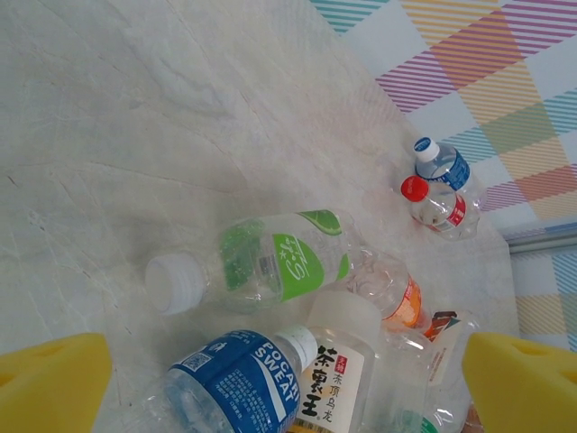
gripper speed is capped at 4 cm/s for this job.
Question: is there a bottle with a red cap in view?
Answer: yes, there is

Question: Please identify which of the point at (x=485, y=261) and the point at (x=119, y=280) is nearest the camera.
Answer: the point at (x=119, y=280)

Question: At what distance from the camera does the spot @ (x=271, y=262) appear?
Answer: 21.3cm

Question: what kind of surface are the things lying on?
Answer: a pale grey, marble-look surface

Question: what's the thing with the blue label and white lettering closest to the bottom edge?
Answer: it's a clear plastic pocari sweat drink bottle.

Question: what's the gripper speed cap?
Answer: 4 cm/s

